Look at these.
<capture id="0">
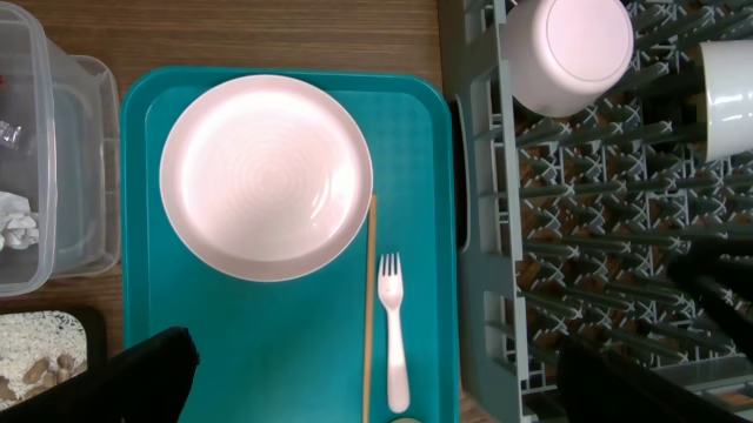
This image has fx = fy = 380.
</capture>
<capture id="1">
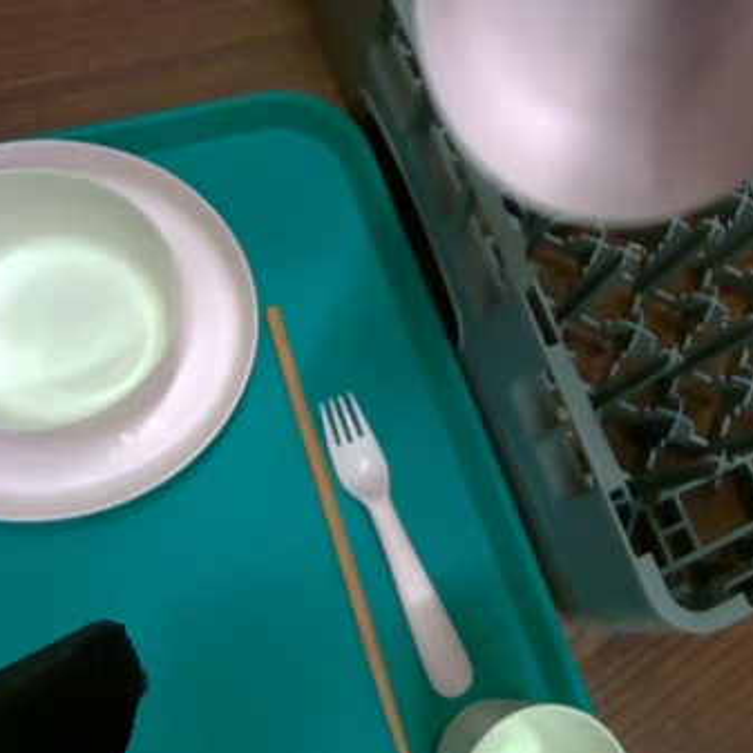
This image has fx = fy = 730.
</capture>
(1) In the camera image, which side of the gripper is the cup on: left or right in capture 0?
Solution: right
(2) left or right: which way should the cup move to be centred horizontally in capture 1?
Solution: left
